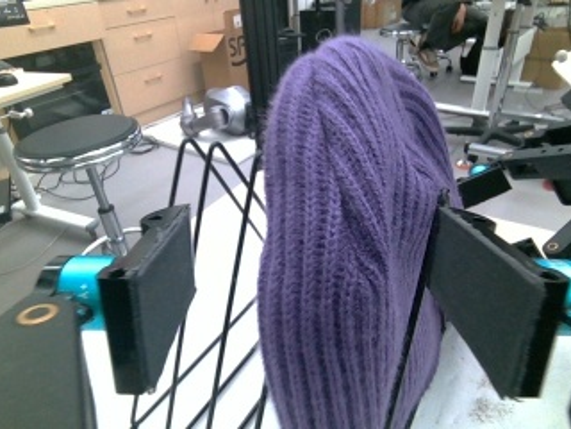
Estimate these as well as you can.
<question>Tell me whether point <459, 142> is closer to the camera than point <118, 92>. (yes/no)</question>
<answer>yes</answer>
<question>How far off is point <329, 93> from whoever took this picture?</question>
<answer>about 0.4 feet</answer>
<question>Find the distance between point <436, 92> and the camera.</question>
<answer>about 9.7 feet</answer>
